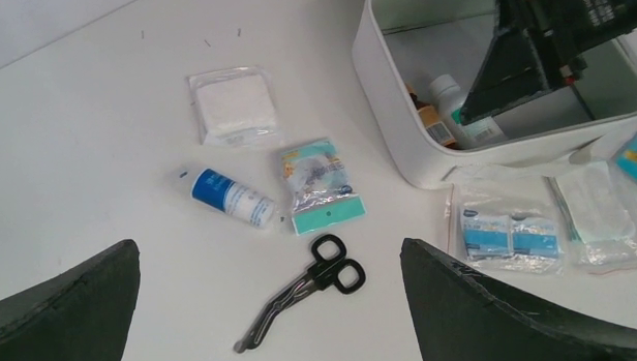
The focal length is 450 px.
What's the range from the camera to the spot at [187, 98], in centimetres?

approx. 50.7 cm

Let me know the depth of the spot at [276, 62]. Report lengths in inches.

approx. 21.3 in

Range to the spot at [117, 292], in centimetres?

approx. 12.1 cm

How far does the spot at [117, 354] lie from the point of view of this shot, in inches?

approx. 4.8 in

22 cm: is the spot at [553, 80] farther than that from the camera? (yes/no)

yes

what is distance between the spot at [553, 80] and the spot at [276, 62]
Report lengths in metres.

approx. 0.296 m

